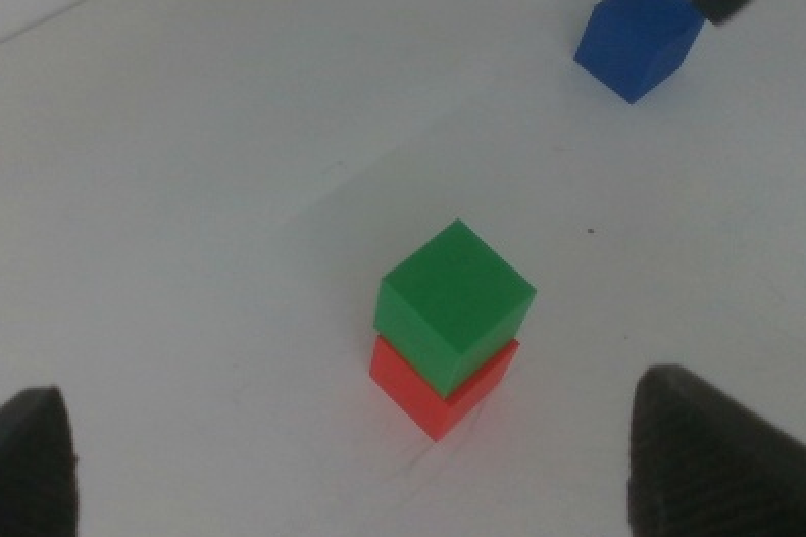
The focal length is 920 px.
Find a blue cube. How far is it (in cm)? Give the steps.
Pixel: (645, 23)
Opposite edges: (596, 4), (678, 66)
Span in the image = √((678 - 596)² + (66 - 4)²) = 103 px
Actual span ≈ 6.7 cm
Distance from the camera = focal length × actual span / span in the image = 920 × 6.7 / 103 = 59.8 cm
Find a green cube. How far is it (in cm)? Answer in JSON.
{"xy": [456, 297], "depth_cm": 40.3}
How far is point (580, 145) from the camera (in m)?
0.585
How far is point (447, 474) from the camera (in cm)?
47.2
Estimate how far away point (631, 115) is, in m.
0.599
